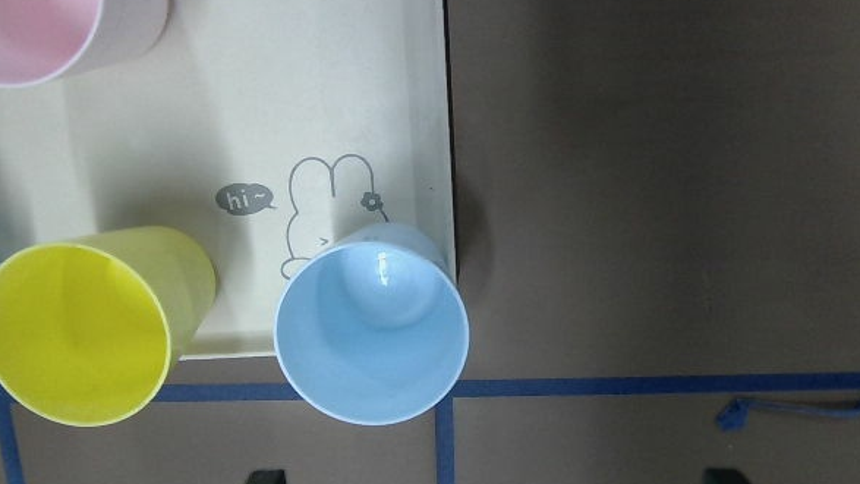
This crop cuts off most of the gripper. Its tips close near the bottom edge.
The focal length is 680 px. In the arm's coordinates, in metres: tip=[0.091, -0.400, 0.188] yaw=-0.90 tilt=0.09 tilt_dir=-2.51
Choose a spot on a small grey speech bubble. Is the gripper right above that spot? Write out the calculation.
Small grey speech bubble: pixel (241, 198)
Where the gripper would land: (475, 276)
Error right in the image ≈ -0.115 m
Error up in the image ≈ 0.044 m
Image right, in the arm's axes = (cos(yaw), sin(yaw)) = (cos(-0.90), sin(-0.90)) = (0.622, -0.783)
Image up, in the arm's axes = (-sin(yaw), cos(yaw)) = (0.783, 0.622)
Move = error right · image right + error up · image up = -0.115 · (0.622, -0.783) + 0.044 · (0.783, 0.622) = (-0.037, 0.117) m
Goal = tip + move = (0.091, -0.400) + (-0.037, 0.117) = (0.054, -0.283) m
Length of the move = √((-0.037)² + 0.117²) = 0.123 m
Lined up (within 0.02 m)? 0.123 ≥ 0.02, so no
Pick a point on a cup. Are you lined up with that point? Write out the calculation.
Cup: pixel (87, 320)
Where the gripper would land: (475, 276)
Error right in the image ≈ -0.176 m
Error up in the image ≈ -0.003 m
Image right, in the arm's axes = (cos(yaw), sin(yaw)) = (cos(-0.90), sin(-0.90)) = (0.622, -0.783)
Image up, in the arm's axes = (-sin(yaw), cos(yaw)) = (0.783, 0.622)
Move = error right · image right + error up · image up = -0.176 · (0.622, -0.783) + (-0.003) · (0.783, 0.622) = (-0.112, 0.136) m
Goal = tip + move = (0.091, -0.400) + (-0.112, 0.136) = (-0.021, -0.264) m
Length of the move = √((-0.112)² + 0.136²) = 0.176 m
Lined up (within 0.02 m)? 0.176 ≥ 0.02, so no
